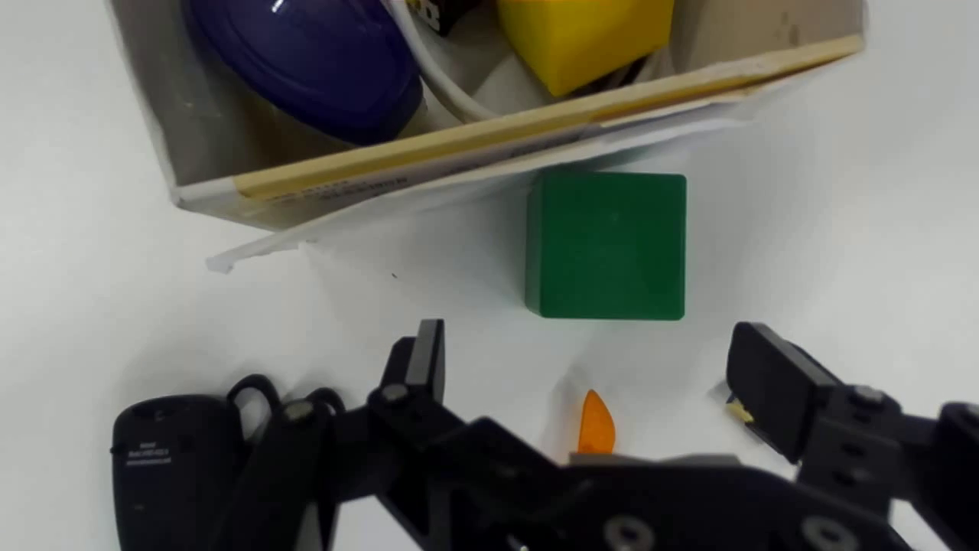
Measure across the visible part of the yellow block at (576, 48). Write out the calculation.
Real size ≈ 5.5 cm
Edge pixels: (513, 48), (658, 48)
Size in pixels = 658 - 513 = 145 px
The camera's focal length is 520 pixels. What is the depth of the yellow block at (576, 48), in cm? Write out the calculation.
Distance = focal length · real size / size in pixels = 520 · 5.5 / 145 = 19.7 cm
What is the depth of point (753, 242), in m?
0.227
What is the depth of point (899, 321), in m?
0.228
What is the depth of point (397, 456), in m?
0.106
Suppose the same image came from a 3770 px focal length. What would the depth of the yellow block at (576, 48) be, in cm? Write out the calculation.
Distance = focal length · real size / size in pixels = 3770 · 5.5 / 145 = 143.0 cm
